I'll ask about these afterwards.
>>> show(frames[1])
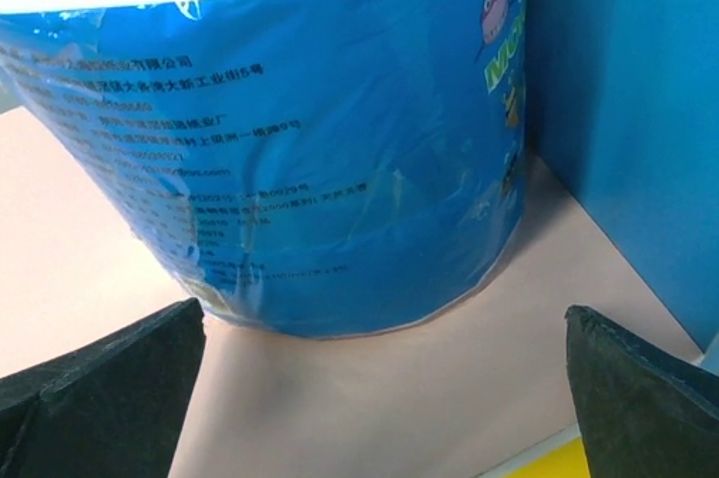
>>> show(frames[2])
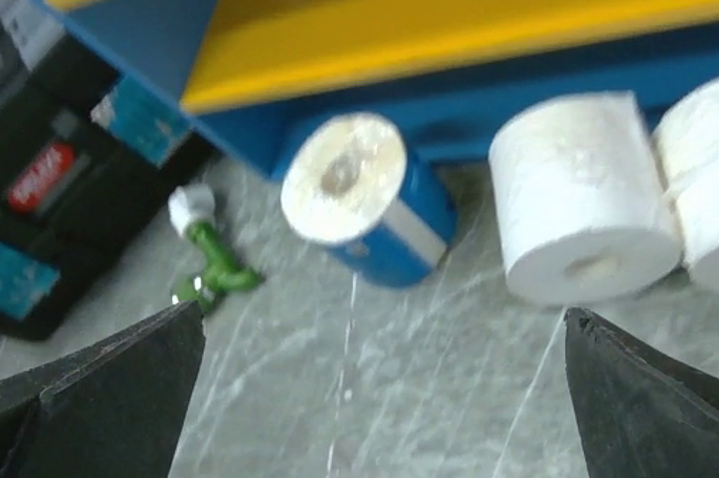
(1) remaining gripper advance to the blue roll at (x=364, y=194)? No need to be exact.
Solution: 23 centimeters.
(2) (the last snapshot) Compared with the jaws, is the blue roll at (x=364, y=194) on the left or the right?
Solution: Left.
